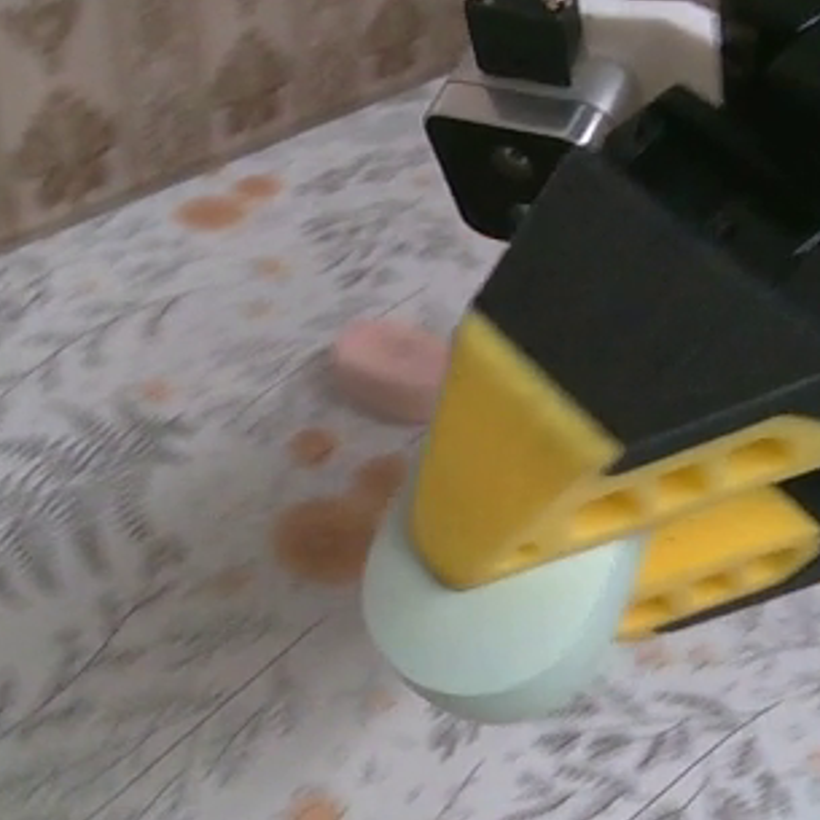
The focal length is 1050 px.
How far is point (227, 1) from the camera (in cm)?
63.9
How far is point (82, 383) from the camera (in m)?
0.47
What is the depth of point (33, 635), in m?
0.37
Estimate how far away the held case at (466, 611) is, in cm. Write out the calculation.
Actual size ≈ 4.2 cm
Opposite edges: (362, 593), (614, 638)
Apparent size = √((614 − 362)² + (638 − 593)²) = 256 px
Distance = focal length × actual size / apparent size = 1050 × 4.2 / 256 = 17.2 cm
